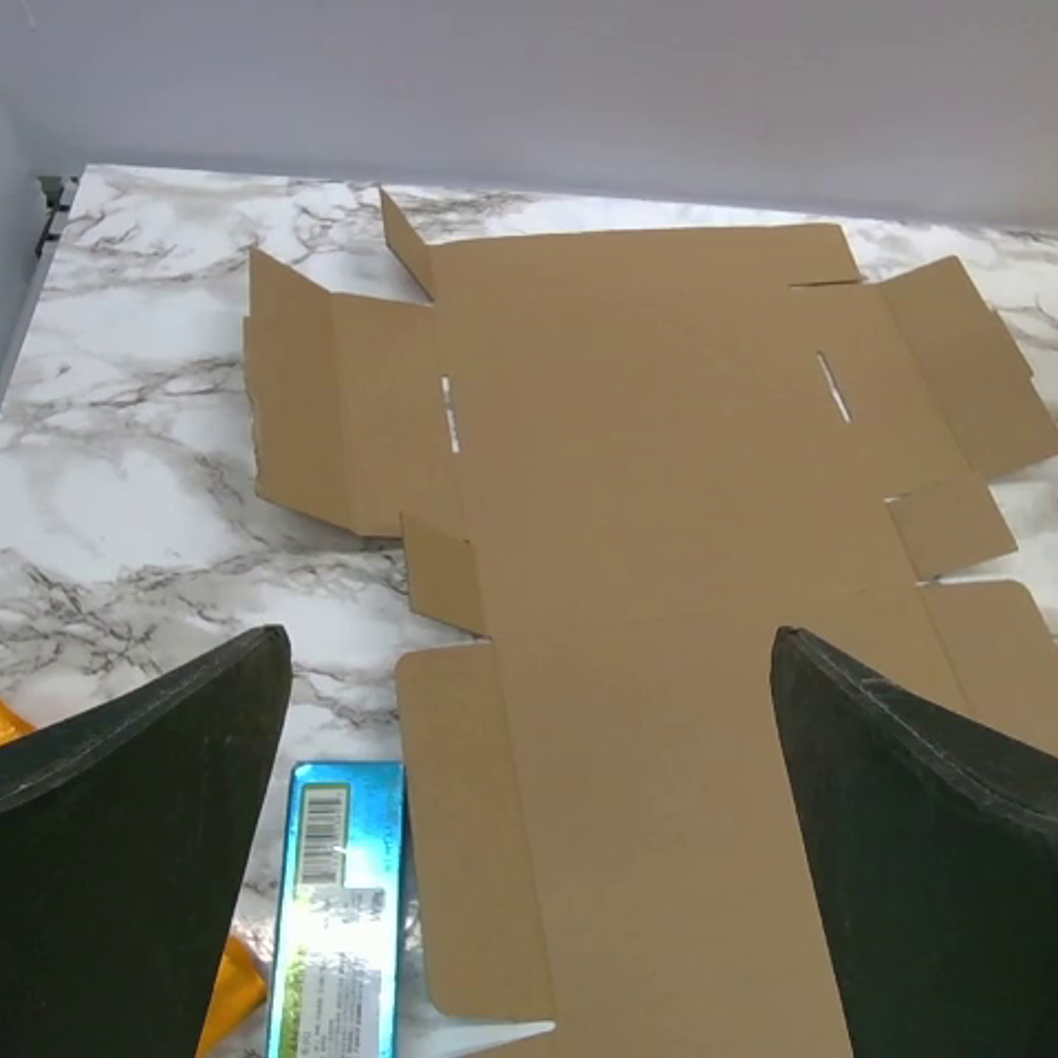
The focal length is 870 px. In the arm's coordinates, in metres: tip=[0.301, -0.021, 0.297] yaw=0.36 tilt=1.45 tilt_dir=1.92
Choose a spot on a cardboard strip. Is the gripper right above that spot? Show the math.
Cardboard strip: at (486, 953)
Going straight down, the gripper lands at: (474, 921)
Gap right in the picture: about 0.006 m
Gap up in the picture: about -0.013 m
Picture right, in the arm's axes = (cos(yaw), sin(yaw)) = (cos(0.36), sin(0.36)) = (0.936, 0.352)
Picture up, in the arm's axes = (-sin(yaw), cos(yaw)) = (-0.352, 0.936)
Move = gap right * picture right + gap up * picture up = 0.006 * (0.936, 0.352) + (-0.013) * (-0.352, 0.936) = (0.010, -0.010) m
Goal = tip + move = (0.301, -0.021) + (0.010, -0.010) = (0.311, -0.031) m
Length of the move = sqrt(0.010^2 + (-0.010)^2) = 0.014 m
Lined up (within 0.02 m)? 0.014 < 0.02, so yes
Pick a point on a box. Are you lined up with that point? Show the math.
Box: at (340, 893)
Going straight down, the gripper lands at: (474, 921)
Gap right in the picture: about -0.056 m
Gap up in the picture: about 0.003 m
Picture right, in the arm's axes = (cos(yaw), sin(yaw)) = (cos(0.36), sin(0.36)) = (0.936, 0.352)
Picture up, in the arm's axes = (-sin(yaw), cos(yaw)) = (-0.352, 0.936)
Move = gap right * picture right + gap up * picture up = -0.056 * (0.936, 0.352) + 0.003 * (-0.352, 0.936) = (-0.053, -0.017) m
Goal = tip + move = (0.301, -0.021) + (-0.053, -0.017) = (0.248, -0.038) m
Length of the move = sqrt((-0.053)^2 + (-0.017)^2) = 0.056 m
Lined up (within 0.02 m)? 0.056 >= 0.02, so no
